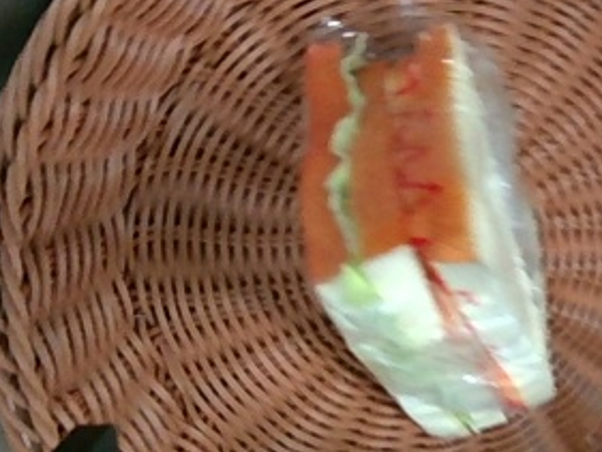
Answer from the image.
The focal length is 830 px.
When you look at this photo, can you tell me which of the two, point (491, 22) or point (380, 123), is positioned farther away from the camera that took it? -> point (491, 22)
When you look at this photo, can you tell me which of the two, point (204, 95) or point (320, 170), is positioned farther away from the camera that took it? -> point (204, 95)
When you look at this photo, can you tell me which of the two, point (93, 43) or point (577, 433), is positioned farther away from the camera that took it? -> point (577, 433)
What's the distance from my viewpoint to point (345, 1) in meters? Round it. -> 0.29
Tell me the distance between point (491, 22) and point (345, 1). Measure in meters. Round it. -> 0.05
